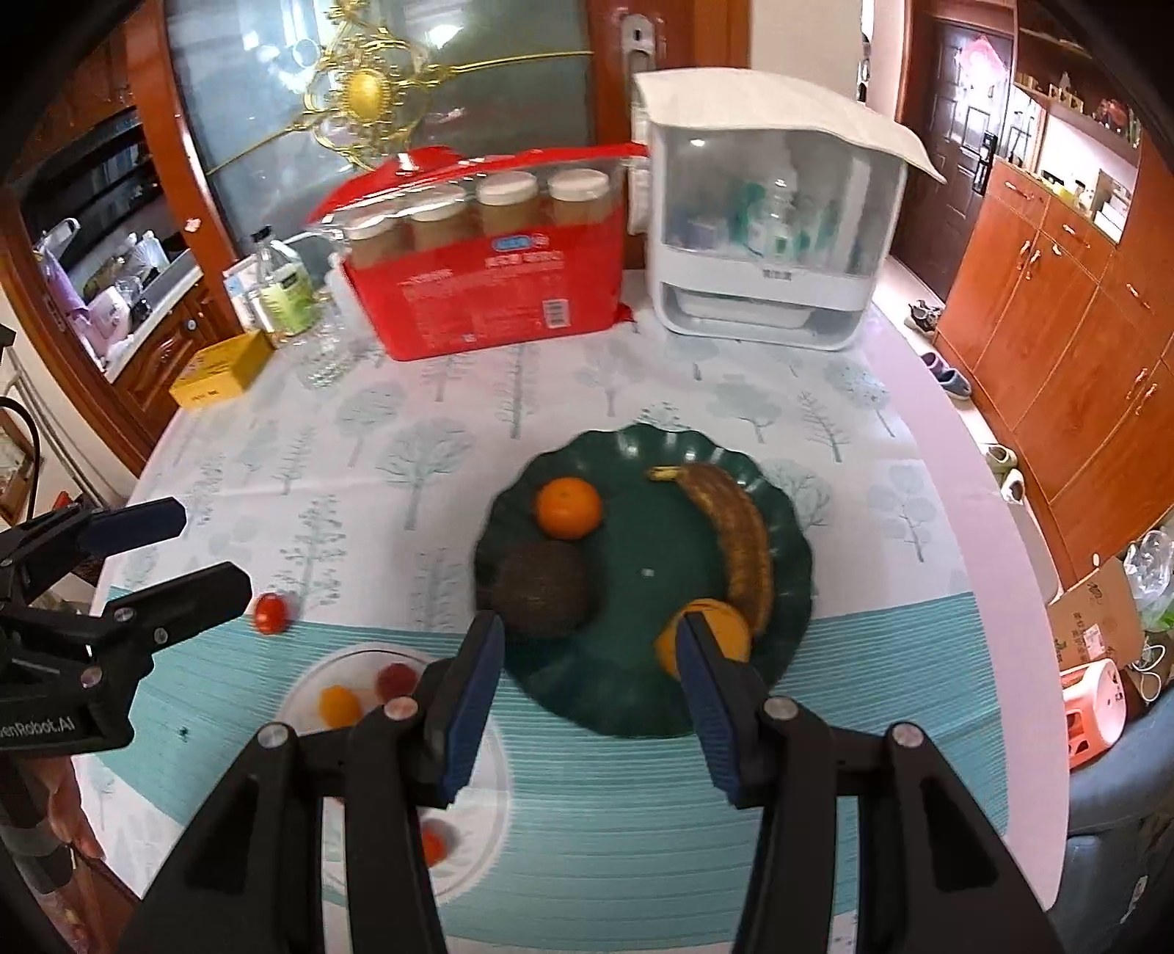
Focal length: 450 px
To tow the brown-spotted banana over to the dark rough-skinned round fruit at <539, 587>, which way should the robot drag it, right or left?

left

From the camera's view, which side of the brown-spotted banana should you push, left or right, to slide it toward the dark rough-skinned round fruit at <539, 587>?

right

